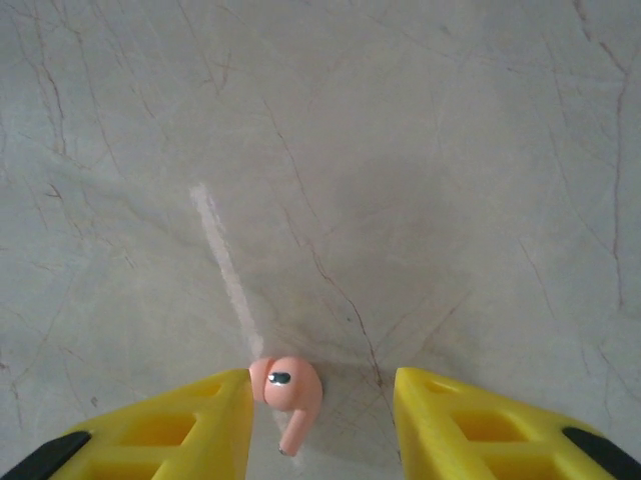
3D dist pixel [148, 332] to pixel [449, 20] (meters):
0.127
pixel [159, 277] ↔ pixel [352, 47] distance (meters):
0.089
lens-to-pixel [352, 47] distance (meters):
0.106
